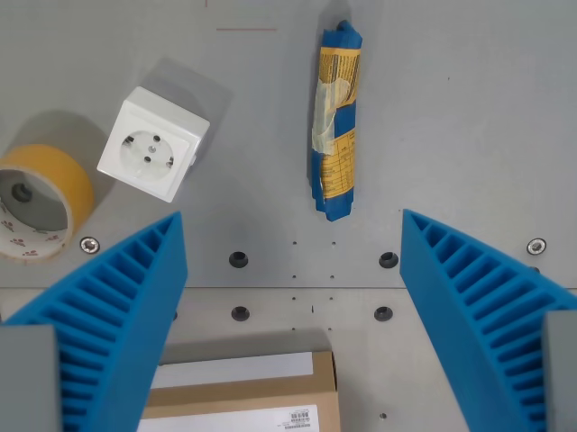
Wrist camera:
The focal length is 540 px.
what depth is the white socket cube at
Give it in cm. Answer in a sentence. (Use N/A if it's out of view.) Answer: Seen from the camera, the white socket cube lies at a depth of 42 centimeters.
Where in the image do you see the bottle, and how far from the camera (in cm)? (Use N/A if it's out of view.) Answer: N/A
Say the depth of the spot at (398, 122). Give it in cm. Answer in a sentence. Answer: By my estimate, the spot at (398, 122) is 46 centimeters from the camera.
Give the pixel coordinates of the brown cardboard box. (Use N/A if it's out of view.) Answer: (243, 400)
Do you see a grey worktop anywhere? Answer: yes
